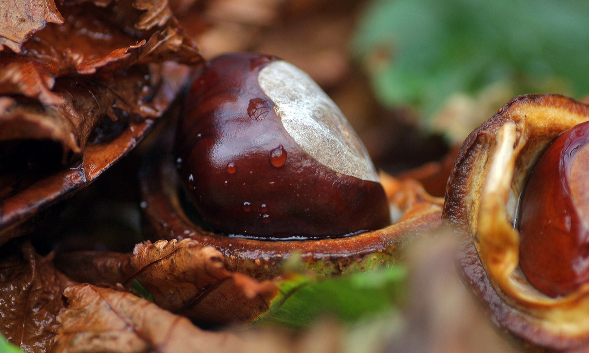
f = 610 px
Side to side, the width of the horse chestnut located at x=273, y=154 is about 3.7 centimeters.
The length of the split chestnut husk located at x=279, y=251 is about 4.6 centimeters.
Going straight from the green leaf located at x=343, y=298 to the wet dry leaf located at x=182, y=279 covers 2.4 centimeters.
